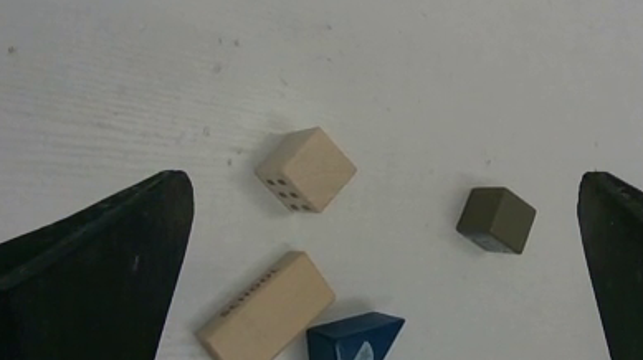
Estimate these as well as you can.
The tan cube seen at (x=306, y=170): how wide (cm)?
About 3.9 centimetres

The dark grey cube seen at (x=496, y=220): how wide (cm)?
About 4.0 centimetres

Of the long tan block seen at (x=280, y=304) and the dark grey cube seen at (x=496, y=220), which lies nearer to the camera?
The long tan block

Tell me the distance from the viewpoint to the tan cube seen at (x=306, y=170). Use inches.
About 11.7 inches

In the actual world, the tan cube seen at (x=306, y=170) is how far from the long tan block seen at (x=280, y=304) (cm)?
About 6.3 centimetres

